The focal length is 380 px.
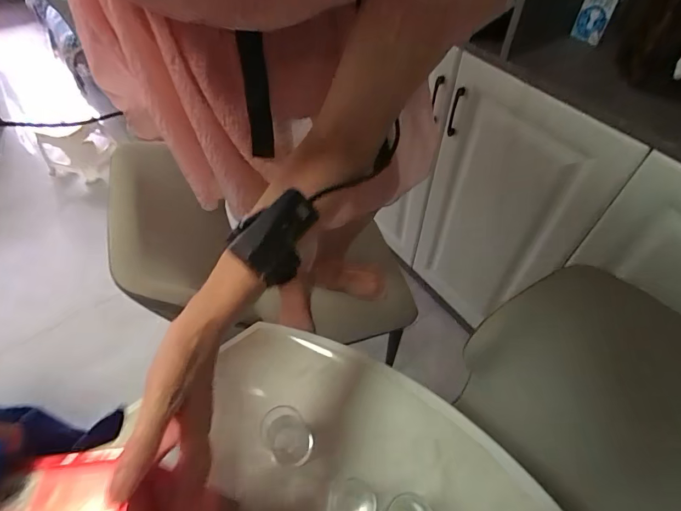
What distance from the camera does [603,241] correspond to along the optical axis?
2.314 feet

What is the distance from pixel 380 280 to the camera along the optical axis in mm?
1018

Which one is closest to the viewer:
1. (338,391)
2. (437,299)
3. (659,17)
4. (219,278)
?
(219,278)

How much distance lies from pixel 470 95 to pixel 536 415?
2.338ft

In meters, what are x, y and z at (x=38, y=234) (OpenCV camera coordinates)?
(-1.425, -0.101, 1.895)

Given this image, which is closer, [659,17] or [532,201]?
[659,17]

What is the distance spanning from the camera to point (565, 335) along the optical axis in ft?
2.532

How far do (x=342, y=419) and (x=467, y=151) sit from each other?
0.682 m

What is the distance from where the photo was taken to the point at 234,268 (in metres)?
0.319

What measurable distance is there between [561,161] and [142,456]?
818 mm

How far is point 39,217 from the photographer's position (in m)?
1.926

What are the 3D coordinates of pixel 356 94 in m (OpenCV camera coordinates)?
(0.014, -0.135, 0.323)

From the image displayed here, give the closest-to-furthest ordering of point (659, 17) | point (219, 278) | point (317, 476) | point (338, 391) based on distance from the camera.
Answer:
point (219, 278) < point (317, 476) < point (338, 391) < point (659, 17)

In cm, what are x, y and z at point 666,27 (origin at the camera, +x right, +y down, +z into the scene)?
(53.6, -37.4, 60.5)

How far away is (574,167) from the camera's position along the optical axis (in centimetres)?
72.6

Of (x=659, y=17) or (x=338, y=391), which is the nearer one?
(x=338, y=391)

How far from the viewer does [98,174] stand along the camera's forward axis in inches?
69.46

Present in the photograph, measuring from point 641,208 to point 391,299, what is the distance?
0.562 m

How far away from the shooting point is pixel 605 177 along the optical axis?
26.45 inches

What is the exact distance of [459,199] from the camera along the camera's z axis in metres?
1.014

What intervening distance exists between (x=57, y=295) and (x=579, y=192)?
82.51 inches

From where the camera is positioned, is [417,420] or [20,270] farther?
[20,270]

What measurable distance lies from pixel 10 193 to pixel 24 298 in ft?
1.726
